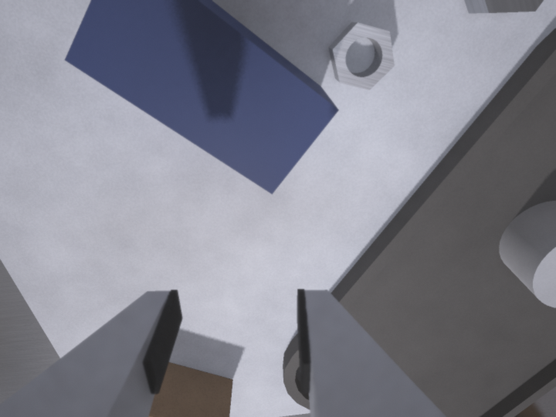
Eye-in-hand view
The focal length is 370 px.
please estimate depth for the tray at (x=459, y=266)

17.6 centimeters.

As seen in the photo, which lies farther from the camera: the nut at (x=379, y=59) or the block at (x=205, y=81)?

The nut.

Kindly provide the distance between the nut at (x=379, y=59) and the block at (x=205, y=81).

6.4 centimeters.

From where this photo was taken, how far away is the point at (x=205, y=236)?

16.8 centimeters.

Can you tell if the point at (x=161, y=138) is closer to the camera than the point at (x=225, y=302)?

Yes.

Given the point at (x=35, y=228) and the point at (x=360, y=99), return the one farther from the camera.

The point at (x=35, y=228).

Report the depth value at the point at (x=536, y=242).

15.0 centimeters.

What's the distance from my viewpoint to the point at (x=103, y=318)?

18.9 centimeters.

